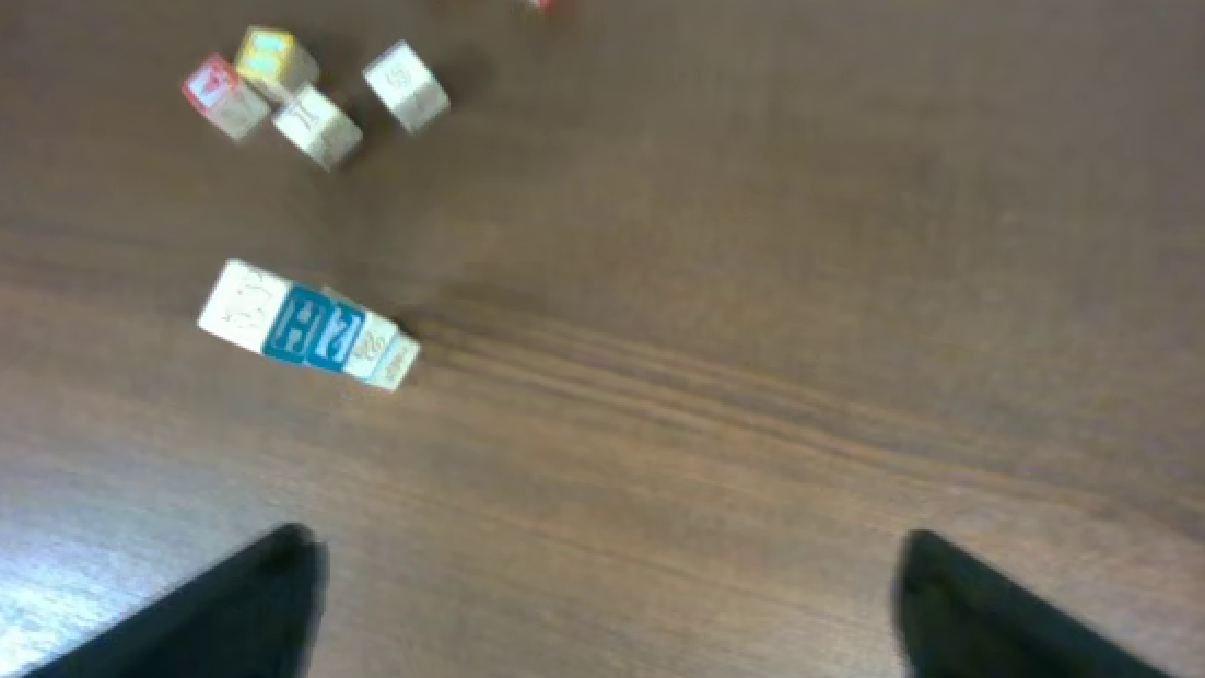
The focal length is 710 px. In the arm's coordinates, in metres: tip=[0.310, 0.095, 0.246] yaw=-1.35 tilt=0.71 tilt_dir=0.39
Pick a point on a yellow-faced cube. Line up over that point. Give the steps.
Yellow-faced cube: at (276, 66)
Where the gripper would land: (683, 519)
Error right in the image ≈ -0.227 m
Error up in the image ≈ 0.250 m
Image right, in the arm's axes = (cos(yaw), sin(yaw)) = (cos(-1.35), sin(-1.35)) = (0.219, -0.976)
Image up, in the arm's axes = (-sin(yaw), cos(yaw)) = (0.976, 0.219)
Move = error right * image right + error up * image up = -0.227 * (0.219, -0.976) + 0.250 * (0.976, 0.219) = (0.194, 0.276) m
Target = tip + move = (0.310, 0.095) + (0.194, 0.276) = (0.504, 0.371) m
Length of the move = sqrt(0.194^2 + 0.276^2) = 0.337 m
Lined up already (within 0.02 m)? 0.337 >= 0.02, so no
